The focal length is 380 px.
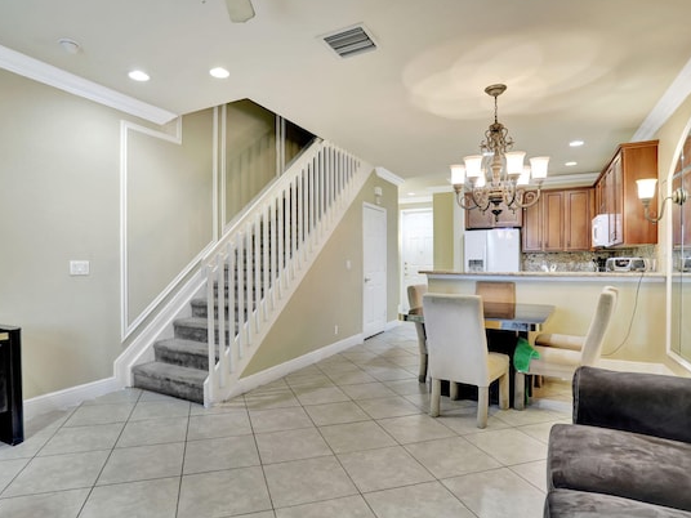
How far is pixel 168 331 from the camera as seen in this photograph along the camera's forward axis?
3869mm

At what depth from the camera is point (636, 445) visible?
4.96 ft

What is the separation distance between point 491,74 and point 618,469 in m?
2.71

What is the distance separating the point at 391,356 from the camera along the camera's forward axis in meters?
4.83

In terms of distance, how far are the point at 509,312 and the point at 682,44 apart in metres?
2.23

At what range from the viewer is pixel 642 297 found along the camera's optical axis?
401 cm

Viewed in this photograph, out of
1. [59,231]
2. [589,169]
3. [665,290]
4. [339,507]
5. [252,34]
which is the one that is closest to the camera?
[339,507]

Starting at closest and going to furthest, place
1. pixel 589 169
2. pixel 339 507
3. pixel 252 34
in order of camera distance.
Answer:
pixel 339 507 < pixel 252 34 < pixel 589 169

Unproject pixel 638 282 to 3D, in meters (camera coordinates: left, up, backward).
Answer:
(-3.09, -0.25, -4.01)

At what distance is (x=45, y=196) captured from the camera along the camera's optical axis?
2907 mm

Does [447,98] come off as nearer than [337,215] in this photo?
Yes

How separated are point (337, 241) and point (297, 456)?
304 centimetres

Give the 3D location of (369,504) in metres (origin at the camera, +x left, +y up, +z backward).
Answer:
(-0.12, -1.21, -1.87)

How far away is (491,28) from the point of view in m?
2.39

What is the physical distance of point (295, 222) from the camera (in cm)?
422

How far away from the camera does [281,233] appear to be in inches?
157

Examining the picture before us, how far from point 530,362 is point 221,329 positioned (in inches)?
99.4

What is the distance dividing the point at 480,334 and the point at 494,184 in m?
1.47

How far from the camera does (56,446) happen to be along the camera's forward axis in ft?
7.86

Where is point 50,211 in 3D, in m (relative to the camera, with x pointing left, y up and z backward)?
(2.30, 0.37, -2.94)

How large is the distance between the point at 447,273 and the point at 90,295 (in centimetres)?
376

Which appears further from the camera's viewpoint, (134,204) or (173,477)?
(134,204)

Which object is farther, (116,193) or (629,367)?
(629,367)
